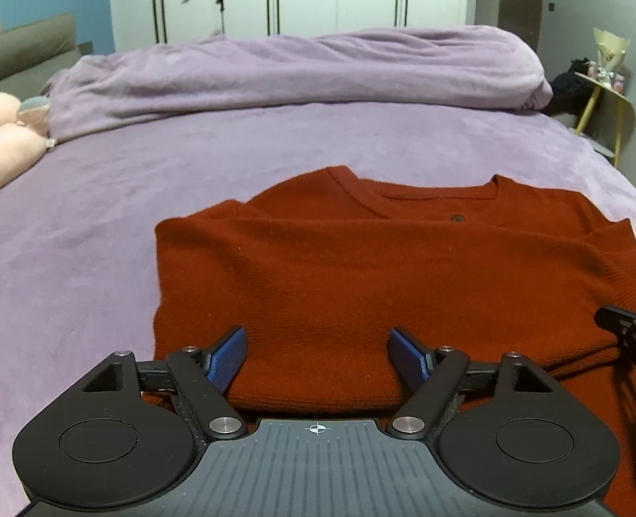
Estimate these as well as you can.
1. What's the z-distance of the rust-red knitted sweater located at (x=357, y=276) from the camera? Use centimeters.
17.9 centimetres
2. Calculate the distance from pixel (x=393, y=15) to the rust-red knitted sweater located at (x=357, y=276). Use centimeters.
200.0 centimetres
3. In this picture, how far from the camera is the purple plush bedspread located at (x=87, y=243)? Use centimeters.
24.2 centimetres
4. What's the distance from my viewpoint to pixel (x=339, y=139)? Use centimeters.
39.6 centimetres
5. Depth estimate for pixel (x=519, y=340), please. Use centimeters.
14.5 centimetres
